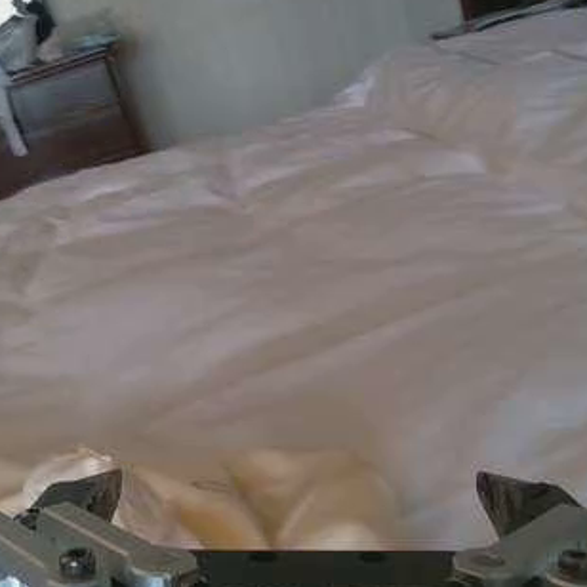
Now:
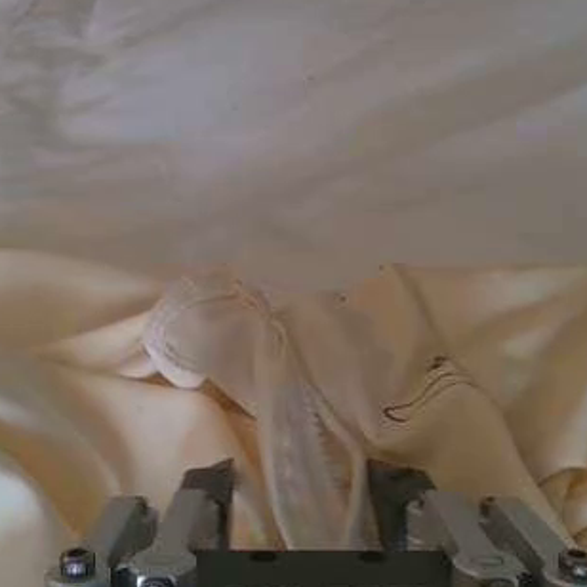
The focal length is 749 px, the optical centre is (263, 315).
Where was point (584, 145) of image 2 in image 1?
[346, 377]
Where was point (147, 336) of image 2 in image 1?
[24, 499]
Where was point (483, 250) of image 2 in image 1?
[269, 446]
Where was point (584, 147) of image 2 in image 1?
[346, 378]
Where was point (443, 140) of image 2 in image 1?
[262, 374]
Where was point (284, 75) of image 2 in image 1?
[167, 328]
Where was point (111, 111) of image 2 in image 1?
[35, 353]
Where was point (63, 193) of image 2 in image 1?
out of view
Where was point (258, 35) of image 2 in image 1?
[154, 298]
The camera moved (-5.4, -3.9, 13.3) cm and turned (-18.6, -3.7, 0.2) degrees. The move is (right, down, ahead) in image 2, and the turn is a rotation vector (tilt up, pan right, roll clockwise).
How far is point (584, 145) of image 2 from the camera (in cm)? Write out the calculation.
Match in image 1: (346, 377)
Lens distortion: small
Corrected for the turn = (346, 377) rotated by (18.6, 3.7, -0.2) degrees = (398, 129)
Disparity in x = 398 - 584 = -186 px
Pixels from centre = 398 - 263 = 135 px
Depth = (focal length * move right - pixels from centre * move ahead) / disparity = (749 * (-5.4) - 135 * 13.3) / (-186) = (-4044.6 - 1795.5) / (-186) = -5840.1 / (-186) = 31.4 cm
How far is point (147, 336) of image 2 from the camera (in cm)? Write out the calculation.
Match in image 1: (24, 499)
Lens distortion: small
Corrected for the turn = (24, 499) rotated by (18.6, 3.7, -0.2) degrees = (82, 252)
Disparity in y = 252 - 336 = -84 px
Pixels from centre = 252 - 315 = -63 px
Depth = (focal length * move down - pixels from centre * move ahead) / disparity = (749 * (-3.9) - (-63) * 13.3) / (-84) = (-2921.1 - (-837.9)) / (-84) = -2083.2 / (-84) = 24.8 cm
